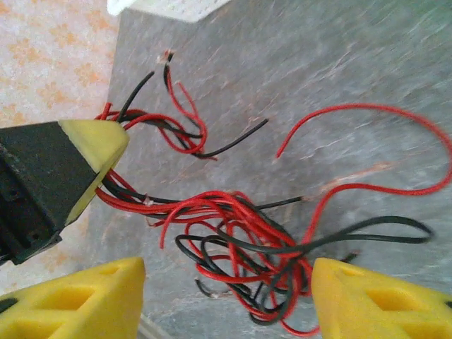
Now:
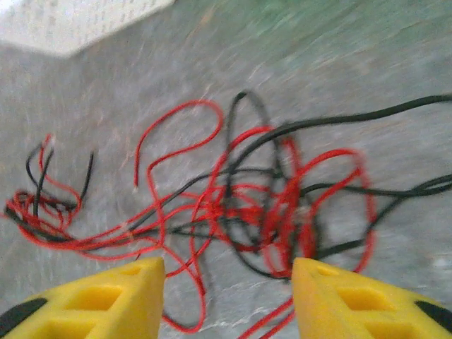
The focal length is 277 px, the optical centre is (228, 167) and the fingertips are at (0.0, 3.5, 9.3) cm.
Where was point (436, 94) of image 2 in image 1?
out of view
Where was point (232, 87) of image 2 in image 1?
[383, 44]
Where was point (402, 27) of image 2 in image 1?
out of view
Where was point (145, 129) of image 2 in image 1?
[272, 94]
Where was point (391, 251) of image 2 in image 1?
out of view
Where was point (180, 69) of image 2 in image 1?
[316, 27]
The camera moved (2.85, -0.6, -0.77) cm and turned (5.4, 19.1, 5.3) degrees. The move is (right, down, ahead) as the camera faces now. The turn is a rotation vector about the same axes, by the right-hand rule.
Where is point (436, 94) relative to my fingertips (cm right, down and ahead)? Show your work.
In image 1: out of view, so can't triangulate
Depth by eye ≈ 16.0 cm
Right of the camera ≈ 12.2 cm
Down from the camera ≈ -4.3 cm
Offset = (right, down, depth) − fingertips = (12.2, -4.3, 16.0) − (0.0, 3.5, 9.3) = (12.2, -7.8, 6.7) cm
Between the fingers? no
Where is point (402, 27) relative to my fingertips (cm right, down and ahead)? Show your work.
In image 1: out of view, so can't triangulate
Depth by eye ≈ 17.5 cm
Right of the camera ≈ 11.1 cm
Down from the camera ≈ -9.0 cm
Offset = (right, down, depth) − fingertips = (11.1, -9.0, 17.5) − (0.0, 3.5, 9.3) = (11.1, -12.5, 8.2) cm
Between the fingers? no
